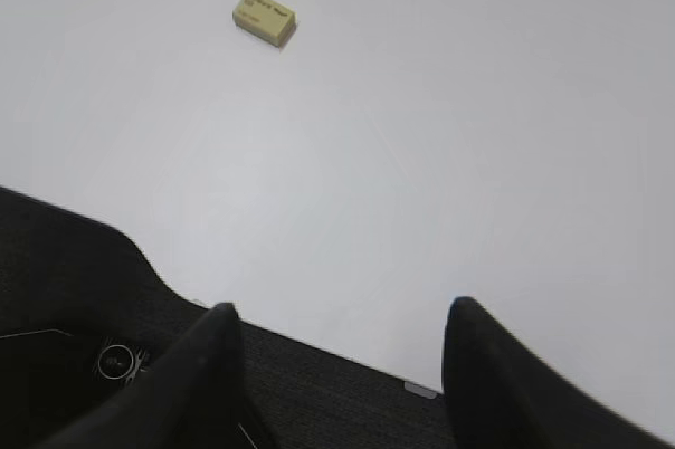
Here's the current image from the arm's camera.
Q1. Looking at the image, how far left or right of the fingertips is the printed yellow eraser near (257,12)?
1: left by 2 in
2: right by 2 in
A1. 1

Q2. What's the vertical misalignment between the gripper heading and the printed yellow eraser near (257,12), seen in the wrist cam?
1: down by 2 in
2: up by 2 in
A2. 2

